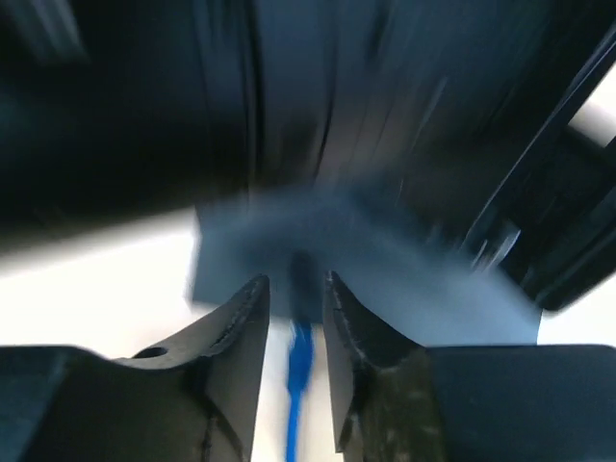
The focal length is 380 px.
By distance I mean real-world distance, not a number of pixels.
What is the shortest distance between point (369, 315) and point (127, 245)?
0.578 feet

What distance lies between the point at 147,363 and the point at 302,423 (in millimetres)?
156

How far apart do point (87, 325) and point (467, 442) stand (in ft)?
0.81

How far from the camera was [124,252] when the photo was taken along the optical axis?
225 mm

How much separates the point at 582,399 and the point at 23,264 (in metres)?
0.29

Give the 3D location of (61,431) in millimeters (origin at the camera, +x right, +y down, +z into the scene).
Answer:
(-21, 17, 32)

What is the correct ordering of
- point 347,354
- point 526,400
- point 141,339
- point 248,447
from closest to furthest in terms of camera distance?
point 526,400 < point 347,354 < point 248,447 < point 141,339

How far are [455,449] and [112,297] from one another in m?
0.23

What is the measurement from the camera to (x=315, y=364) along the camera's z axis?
0.647 ft

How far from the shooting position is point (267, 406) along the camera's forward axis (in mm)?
202

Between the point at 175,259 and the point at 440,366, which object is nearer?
the point at 440,366

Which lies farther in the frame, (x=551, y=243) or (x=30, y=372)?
(x=551, y=243)

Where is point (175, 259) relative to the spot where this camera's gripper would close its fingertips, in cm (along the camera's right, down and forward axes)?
(-7.2, -0.4, 7.0)

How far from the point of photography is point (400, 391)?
1.79 inches

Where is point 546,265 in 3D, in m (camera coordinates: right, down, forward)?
(0.069, 0.009, 0.110)

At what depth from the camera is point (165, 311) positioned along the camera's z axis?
0.22 m

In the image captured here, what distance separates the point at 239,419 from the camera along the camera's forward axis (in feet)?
0.30

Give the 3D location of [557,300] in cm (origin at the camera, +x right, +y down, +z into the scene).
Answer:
(7.3, 2.0, 11.1)

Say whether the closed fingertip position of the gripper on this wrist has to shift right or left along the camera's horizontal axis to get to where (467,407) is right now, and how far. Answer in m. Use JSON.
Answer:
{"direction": "right", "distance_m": 0.018}

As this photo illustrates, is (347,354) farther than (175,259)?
No

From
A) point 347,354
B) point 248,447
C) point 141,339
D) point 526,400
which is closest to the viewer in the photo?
point 526,400

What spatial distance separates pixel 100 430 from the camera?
3.8cm

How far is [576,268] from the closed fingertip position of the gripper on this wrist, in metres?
0.09

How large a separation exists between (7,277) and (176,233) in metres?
0.12

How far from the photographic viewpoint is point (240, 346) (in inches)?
3.58

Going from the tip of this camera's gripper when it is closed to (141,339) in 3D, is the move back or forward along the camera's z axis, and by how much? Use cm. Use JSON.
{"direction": "forward", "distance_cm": 7.0}

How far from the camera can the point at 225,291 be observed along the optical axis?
0.591 ft
